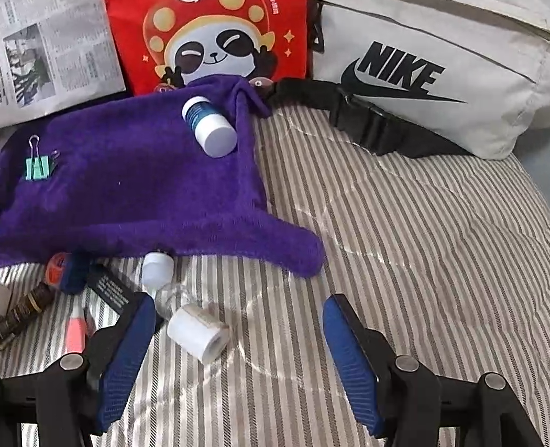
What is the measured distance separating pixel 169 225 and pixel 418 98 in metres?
0.275

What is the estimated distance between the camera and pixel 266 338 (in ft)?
0.674

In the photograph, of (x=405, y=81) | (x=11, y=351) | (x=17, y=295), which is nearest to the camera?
(x=11, y=351)

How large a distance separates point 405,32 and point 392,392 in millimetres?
320

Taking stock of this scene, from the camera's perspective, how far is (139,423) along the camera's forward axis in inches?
6.51

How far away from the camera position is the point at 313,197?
28.2 cm

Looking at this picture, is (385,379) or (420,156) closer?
(385,379)

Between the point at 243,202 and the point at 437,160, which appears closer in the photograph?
the point at 243,202

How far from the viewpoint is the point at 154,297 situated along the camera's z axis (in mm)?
223

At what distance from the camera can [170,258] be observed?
8.94 inches

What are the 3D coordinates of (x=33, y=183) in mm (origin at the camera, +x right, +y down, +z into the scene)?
(-289, -48, 306)

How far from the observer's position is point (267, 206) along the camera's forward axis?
277 millimetres

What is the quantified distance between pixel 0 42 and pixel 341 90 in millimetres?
433

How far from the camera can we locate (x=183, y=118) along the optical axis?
1.157ft

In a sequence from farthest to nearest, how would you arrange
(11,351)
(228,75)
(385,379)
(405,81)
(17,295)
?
(228,75), (405,81), (17,295), (11,351), (385,379)

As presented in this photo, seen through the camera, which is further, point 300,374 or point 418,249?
point 418,249

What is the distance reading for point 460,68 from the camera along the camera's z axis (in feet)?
0.820

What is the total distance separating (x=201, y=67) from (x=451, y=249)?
32.6 centimetres

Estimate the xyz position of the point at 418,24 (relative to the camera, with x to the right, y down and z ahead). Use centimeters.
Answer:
(14.8, -19.2, 25.0)

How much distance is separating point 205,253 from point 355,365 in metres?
0.179

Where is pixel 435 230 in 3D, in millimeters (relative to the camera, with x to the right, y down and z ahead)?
(138, 7, 253)

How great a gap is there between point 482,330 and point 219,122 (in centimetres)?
29.0

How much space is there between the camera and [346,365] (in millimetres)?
89
